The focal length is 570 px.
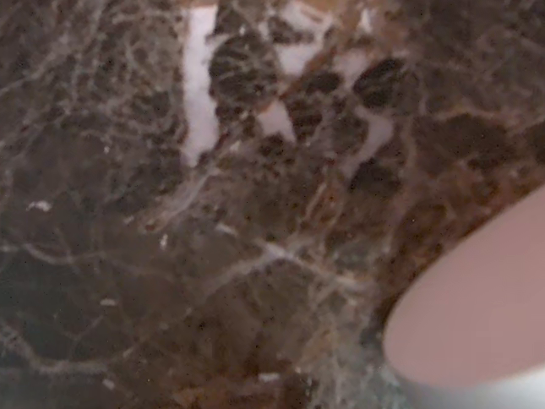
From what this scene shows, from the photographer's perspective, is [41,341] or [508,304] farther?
[41,341]

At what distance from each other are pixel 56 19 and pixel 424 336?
7.8 centimetres

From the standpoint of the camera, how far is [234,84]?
100mm

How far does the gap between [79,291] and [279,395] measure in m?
0.041

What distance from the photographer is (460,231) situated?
0.103m

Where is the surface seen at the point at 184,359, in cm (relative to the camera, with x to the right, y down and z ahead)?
(-1.7, 2.6, 10.6)

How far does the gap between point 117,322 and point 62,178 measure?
0.027 meters

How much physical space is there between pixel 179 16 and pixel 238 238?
0.038 metres

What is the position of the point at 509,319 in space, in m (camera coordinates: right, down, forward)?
(0.025, 0.011, 0.062)

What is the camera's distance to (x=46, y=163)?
0.101m

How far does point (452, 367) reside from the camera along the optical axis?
2.45 inches

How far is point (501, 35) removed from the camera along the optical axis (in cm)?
9.9

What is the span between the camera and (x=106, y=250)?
0.338ft

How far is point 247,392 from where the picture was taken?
10.6 cm

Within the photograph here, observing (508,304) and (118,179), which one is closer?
(508,304)

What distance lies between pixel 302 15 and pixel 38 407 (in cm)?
8.3

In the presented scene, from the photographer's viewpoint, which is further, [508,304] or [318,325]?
[318,325]

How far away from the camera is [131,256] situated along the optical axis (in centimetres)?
10.3

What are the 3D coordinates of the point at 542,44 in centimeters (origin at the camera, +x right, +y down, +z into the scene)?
(4.6, -2.6, 10.0)

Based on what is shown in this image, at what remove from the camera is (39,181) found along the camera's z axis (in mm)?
101

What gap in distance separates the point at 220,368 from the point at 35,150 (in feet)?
0.165
